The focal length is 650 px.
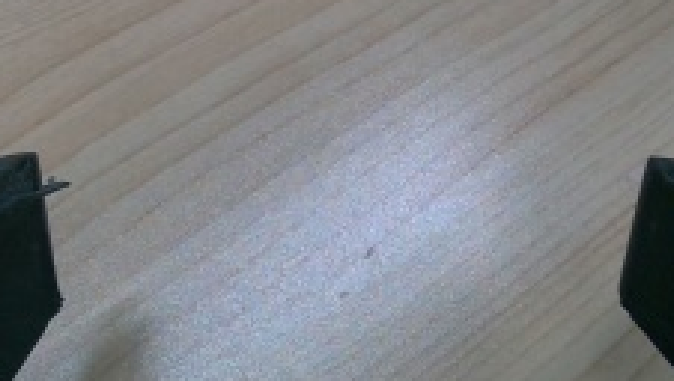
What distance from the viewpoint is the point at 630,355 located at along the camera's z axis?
0.394 ft

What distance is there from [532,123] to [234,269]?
72 millimetres

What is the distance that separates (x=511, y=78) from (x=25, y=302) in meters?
0.11

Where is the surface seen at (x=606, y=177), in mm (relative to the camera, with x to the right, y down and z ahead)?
(56, -3, 138)

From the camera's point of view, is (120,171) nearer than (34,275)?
No

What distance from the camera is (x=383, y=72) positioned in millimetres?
147

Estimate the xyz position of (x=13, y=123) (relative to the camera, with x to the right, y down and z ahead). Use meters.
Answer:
(-0.069, -0.014, 0.134)

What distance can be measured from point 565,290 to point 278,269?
0.05m

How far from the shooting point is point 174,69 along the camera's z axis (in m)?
0.14

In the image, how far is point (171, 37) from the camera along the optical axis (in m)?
0.15

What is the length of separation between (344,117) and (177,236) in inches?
1.73

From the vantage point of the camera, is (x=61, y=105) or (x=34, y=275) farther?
(x=61, y=105)

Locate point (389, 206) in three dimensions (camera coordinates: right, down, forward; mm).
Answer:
(10, 3, 131)

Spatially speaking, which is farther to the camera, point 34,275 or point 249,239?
point 249,239

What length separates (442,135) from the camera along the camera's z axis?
14.0cm

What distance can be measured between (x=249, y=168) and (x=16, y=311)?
5.9 centimetres

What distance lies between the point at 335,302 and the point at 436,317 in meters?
0.02

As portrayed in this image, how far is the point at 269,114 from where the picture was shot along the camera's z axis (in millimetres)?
140

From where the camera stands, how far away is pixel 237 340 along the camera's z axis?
0.12m

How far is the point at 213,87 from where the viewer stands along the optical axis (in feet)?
0.47

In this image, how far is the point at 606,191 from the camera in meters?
0.14
